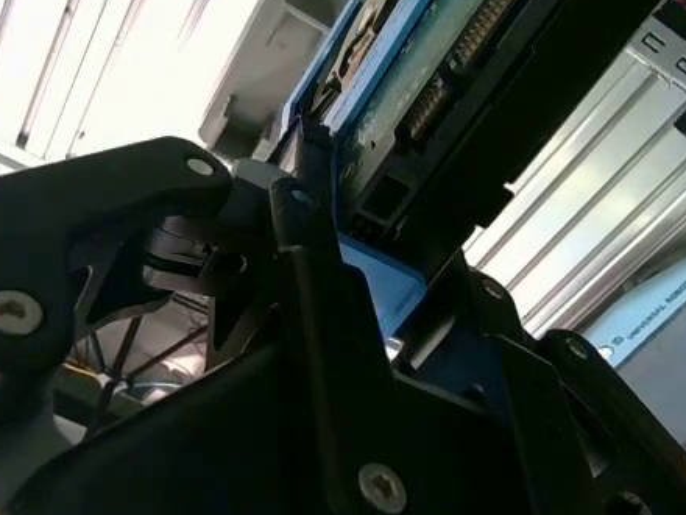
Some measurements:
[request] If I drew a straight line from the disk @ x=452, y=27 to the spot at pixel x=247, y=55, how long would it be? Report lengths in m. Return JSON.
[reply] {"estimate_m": 0.360}
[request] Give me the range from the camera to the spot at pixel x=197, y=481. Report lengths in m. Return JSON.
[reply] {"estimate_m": 0.064}
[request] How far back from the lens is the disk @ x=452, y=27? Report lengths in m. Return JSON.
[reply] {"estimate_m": 0.120}
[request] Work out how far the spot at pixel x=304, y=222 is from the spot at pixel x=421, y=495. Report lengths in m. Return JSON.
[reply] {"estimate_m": 0.053}
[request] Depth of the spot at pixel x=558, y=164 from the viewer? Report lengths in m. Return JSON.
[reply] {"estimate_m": 0.514}
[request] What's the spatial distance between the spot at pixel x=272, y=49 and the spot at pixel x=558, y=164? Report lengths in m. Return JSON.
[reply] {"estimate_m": 0.252}
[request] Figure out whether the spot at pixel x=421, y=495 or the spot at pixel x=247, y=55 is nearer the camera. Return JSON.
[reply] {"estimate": "spot at pixel x=421, y=495"}
